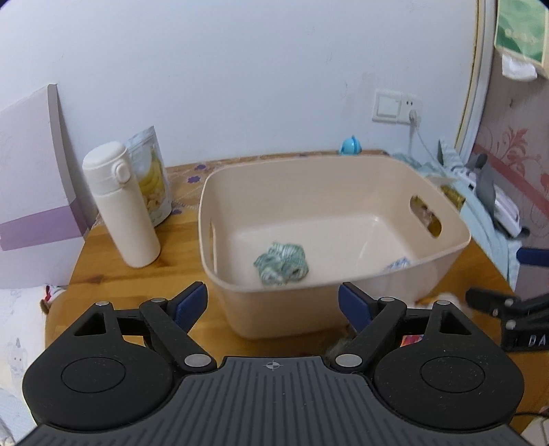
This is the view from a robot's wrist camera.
<question>Between the spot at [153, 176] and the wooden table located at [113, 274], which is at greater depth?</question>
<answer>The spot at [153, 176] is the farther one.</answer>
<question>Which is the far one, the spot at [164, 193] or the spot at [117, 140]?</question>
<answer>I'd go with the spot at [117, 140].</answer>
<question>Along the viewing direction, how far away is the spot at [273, 166] (m)? No need to be exact.</question>
<answer>About 0.34 m from the camera.</answer>
<question>How much distance lies between the wooden table located at [113, 274] and the spot at [164, 193], point to point (m)? No need to be exact.</question>
<answer>That's roughly 0.17 m.</answer>
<question>Estimate how far from the lens the spot at [194, 155] is. [m] No need to be exact.</question>
<answer>It's 0.58 m away.</answer>
<question>Next: depth of the spot at [212, 156] minus depth of the spot at [331, 225]. [m] No need to be exact.</question>
<answer>0.19 m more distance.</answer>
<question>Not the pixel distance, the real one: how far is the spot at [331, 225] from the spot at [153, 176] (m)? No need to be exact.</question>
<answer>Best guess: 0.31 m.</answer>
